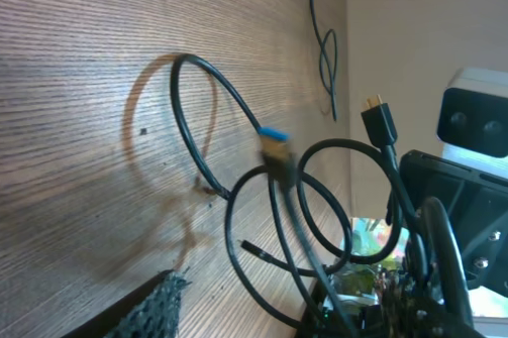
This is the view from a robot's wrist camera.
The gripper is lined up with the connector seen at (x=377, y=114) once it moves 44 millimetres to the right and 28 millimetres up.
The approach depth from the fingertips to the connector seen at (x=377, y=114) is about 83 millimetres.
